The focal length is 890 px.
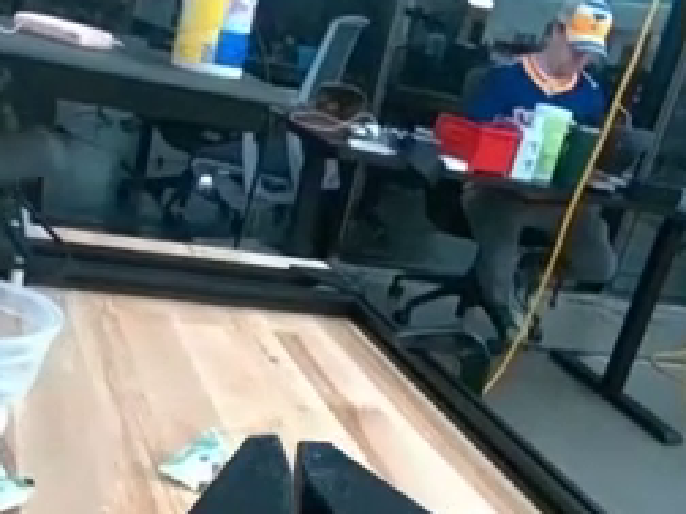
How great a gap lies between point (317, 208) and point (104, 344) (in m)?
2.33

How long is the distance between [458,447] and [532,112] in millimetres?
2051

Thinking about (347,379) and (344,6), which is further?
(344,6)

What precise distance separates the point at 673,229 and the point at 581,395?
0.64m

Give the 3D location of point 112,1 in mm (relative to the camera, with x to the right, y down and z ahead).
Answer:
(-416, -459, 1580)

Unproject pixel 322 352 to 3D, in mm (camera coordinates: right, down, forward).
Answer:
(-18, 76, 703)

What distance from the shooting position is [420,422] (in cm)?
61.3

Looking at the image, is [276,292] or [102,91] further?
[102,91]

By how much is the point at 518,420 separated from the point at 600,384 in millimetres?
487

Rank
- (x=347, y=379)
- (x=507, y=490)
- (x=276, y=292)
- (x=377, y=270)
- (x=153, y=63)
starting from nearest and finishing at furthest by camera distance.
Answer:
(x=507, y=490) → (x=347, y=379) → (x=276, y=292) → (x=153, y=63) → (x=377, y=270)

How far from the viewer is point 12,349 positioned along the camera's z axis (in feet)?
1.53

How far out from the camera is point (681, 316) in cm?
393.2

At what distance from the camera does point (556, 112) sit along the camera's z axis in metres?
2.52

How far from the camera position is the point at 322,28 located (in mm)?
3526

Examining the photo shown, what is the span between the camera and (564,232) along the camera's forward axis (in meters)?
2.72

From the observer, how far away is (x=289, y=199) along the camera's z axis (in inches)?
124.43

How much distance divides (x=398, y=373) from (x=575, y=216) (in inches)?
85.67

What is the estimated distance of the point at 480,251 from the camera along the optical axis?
299.1cm

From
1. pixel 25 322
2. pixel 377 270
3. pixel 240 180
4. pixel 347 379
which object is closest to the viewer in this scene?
pixel 25 322

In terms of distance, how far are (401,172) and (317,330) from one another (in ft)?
5.70

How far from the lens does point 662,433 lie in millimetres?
2941

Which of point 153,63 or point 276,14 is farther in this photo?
point 276,14

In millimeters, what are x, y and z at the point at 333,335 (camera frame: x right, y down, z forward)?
(-10, 67, 746)
